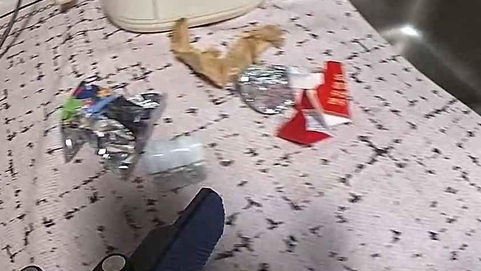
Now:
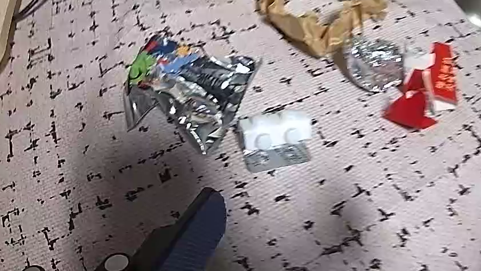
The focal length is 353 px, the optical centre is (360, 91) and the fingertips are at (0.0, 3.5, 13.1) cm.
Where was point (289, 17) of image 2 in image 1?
[192, 54]
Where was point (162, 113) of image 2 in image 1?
[91, 146]
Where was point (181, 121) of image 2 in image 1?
[101, 152]
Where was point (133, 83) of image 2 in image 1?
[65, 123]
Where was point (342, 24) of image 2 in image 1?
[238, 55]
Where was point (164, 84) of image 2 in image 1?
[88, 122]
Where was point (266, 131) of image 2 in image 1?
[165, 156]
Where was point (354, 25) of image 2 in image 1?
[253, 54]
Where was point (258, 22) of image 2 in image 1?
[172, 60]
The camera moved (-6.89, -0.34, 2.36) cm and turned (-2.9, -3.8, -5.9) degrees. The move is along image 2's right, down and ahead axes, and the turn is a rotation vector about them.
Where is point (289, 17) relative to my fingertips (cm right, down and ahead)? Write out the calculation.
Same point in image 1: (192, 54)
Lens distortion: too large to triangulate
Depth by eye ≈ 27.0 cm
Right of the camera ≈ -5.7 cm
Down from the camera ≈ -5.9 cm
Offset = (right, down, depth) - fingertips = (-5.7, -5.9, 27.0) - (0.0, 3.5, 13.1) = (-5.7, -9.4, 13.9) cm
If I closed now, would that point be between the fingertips? no
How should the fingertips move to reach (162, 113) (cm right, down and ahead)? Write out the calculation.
Same point in image 1: (91, 146)
Lens distortion: too large to triangulate
Depth by eye ≈ 21.0 cm
Right of the camera ≈ -13.4 cm
Down from the camera ≈ 1.4 cm
Offset = (right, down, depth) - fingertips = (-13.4, 1.4, 21.0) - (0.0, 3.5, 13.1) = (-13.4, -2.1, 7.9) cm
If I closed now, would that point be between the fingertips? no
